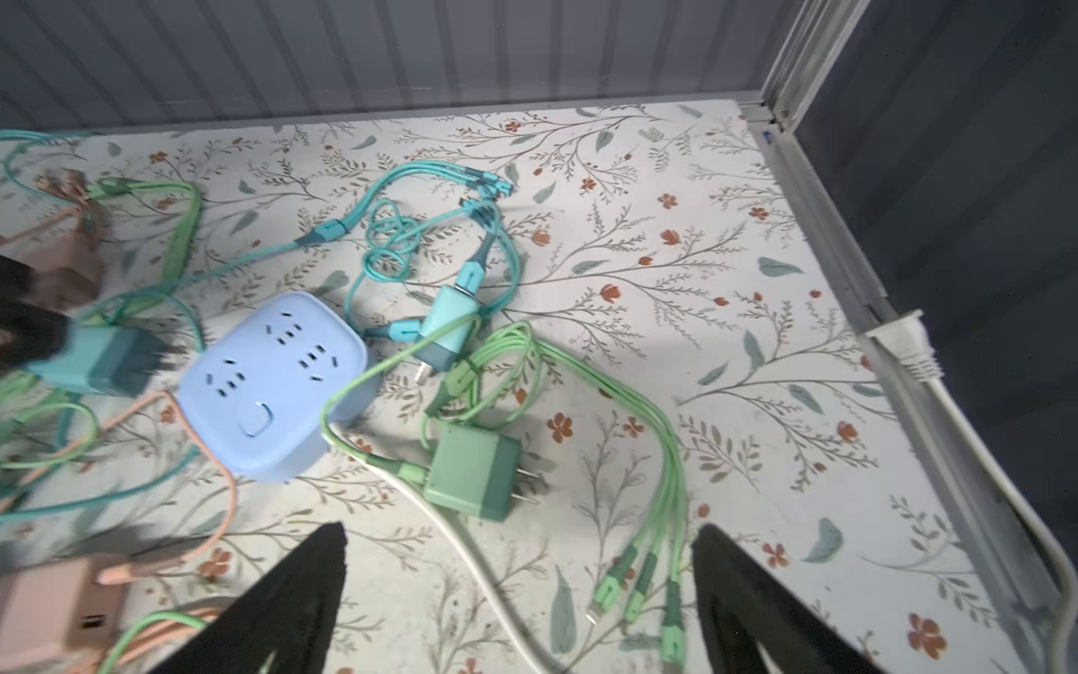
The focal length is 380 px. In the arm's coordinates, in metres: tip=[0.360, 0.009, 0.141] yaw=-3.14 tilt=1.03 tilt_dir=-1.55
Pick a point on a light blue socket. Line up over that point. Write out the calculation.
Light blue socket: at (274, 385)
Spot straight below the gripper: (525, 566)
Offset right in the picture ≈ -0.151 m
Offset up in the picture ≈ 0.089 m
Picture right, in the arm's axes = (cos(yaw), sin(yaw)) = (cos(-3.14), sin(-3.14)) = (-1.000, -0.002)
Picture up, in the arm's axes = (-sin(yaw), cos(yaw)) = (0.002, -1.000)
Move = offset right × picture right + offset up × picture up = -0.151 × (-1.000, -0.002) + 0.089 × (0.002, -1.000) = (0.151, -0.089) m
New position = tip + move = (0.360, 0.009) + (0.151, -0.089) = (0.511, -0.080) m
Distance to move = √(0.151² + (-0.089)²) = 0.175 m
Lined up already (within 0.02 m)? 0.175 ≥ 0.02, so no
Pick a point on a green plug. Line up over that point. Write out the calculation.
Green plug: at (475, 469)
Spot straight below the gripper: (525, 566)
Offset right in the picture ≈ -0.026 m
Offset up in the picture ≈ 0.042 m
Picture right, in the arm's axes = (cos(yaw), sin(yaw)) = (cos(-3.14), sin(-3.14)) = (-1.000, -0.002)
Picture up, in the arm's axes = (-sin(yaw), cos(yaw)) = (0.002, -1.000)
Move = offset right × picture right + offset up × picture up = -0.026 × (-1.000, -0.002) + 0.042 × (0.002, -1.000) = (0.026, -0.042) m
New position = tip + move = (0.360, 0.009) + (0.026, -0.042) = (0.386, -0.033) m
Distance to move = √(0.026² + (-0.042)²) = 0.049 m
Lined up already (within 0.02 m)? 0.049 ≥ 0.02, so no
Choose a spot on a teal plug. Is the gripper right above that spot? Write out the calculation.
Teal plug: at (99, 358)
Spot straight below the gripper: (525, 566)
Offset right in the picture ≈ -0.280 m
Offset up in the picture ≈ 0.112 m
Picture right, in the arm's axes = (cos(yaw), sin(yaw)) = (cos(-3.14), sin(-3.14)) = (-1.000, -0.002)
Picture up, in the arm's axes = (-sin(yaw), cos(yaw)) = (0.002, -1.000)
Move = offset right × picture right + offset up × picture up = -0.280 × (-1.000, -0.002) + 0.112 × (0.002, -1.000) = (0.280, -0.111) m
New position = tip + move = (0.360, 0.009) + (0.280, -0.111) = (0.640, -0.102) m
Distance to move = √(0.280² + (-0.111)²) = 0.301 m
Lined up (within 0.02 m)? 0.301 ≥ 0.02, so no
